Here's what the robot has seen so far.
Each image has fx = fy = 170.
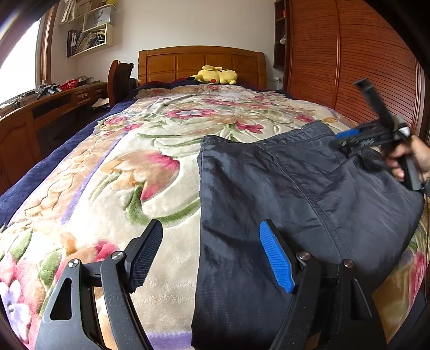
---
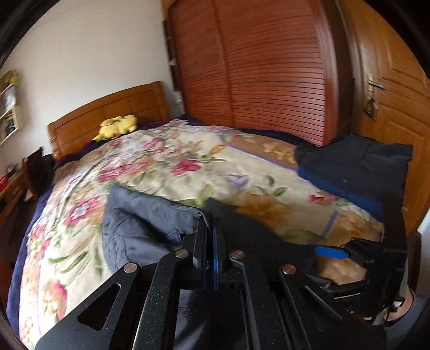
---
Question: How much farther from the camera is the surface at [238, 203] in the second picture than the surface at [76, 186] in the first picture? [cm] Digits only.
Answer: 23.9

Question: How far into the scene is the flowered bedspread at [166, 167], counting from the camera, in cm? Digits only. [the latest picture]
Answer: 74.2

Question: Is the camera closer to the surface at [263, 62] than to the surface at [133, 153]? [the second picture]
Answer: yes

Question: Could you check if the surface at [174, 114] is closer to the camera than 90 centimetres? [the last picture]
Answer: no

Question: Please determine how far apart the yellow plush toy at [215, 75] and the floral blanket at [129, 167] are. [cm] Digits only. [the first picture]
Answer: 148.6

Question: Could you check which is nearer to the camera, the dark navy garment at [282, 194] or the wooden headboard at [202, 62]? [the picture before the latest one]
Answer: dark navy garment

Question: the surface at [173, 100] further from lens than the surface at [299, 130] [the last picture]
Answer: yes

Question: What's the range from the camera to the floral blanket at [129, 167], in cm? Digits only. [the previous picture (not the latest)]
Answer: 27.5

